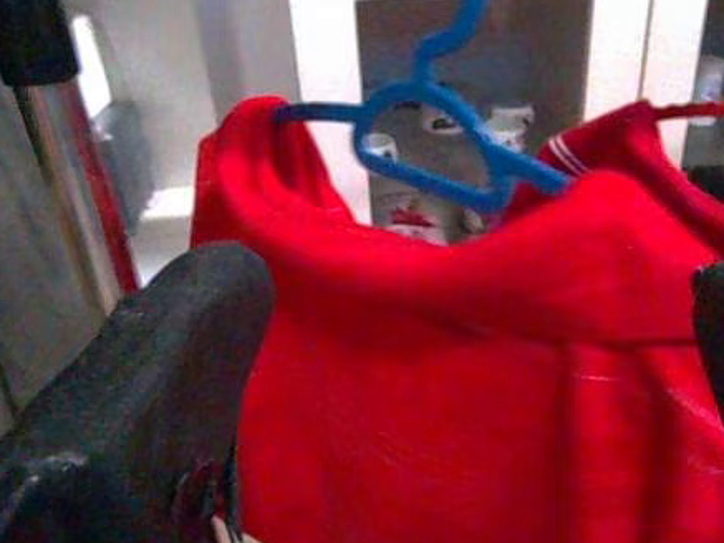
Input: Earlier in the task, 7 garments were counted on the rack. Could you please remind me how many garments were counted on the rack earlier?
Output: 7 garments
Input: Compute the depth of pixel (x=714, y=379) in camera coordinates.
Output: From the viewpoint of this photo, pixel (x=714, y=379) is 3.6 inches away.
Input: What distance is pixel (x=482, y=348) from the camera at?
Output: Relative to the camera, pixel (x=482, y=348) sits at a depth of 8.6 inches.
Input: How far away from the viewer does pixel (x=264, y=222) sit?
Output: The distance between the camera and pixel (x=264, y=222) comes out to 9.5 inches.
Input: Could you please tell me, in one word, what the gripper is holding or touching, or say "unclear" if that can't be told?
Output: Unclear
Input: What distance is pixel (x=10, y=234) from the camera at?
Output: The distance between the lens and pixel (x=10, y=234) is 33.9 inches.
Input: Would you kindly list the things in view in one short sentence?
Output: There are red garments, a blue hanger, dark gripper fingers, and some pale items in the background.
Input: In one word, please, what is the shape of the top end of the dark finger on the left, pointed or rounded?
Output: Rounded
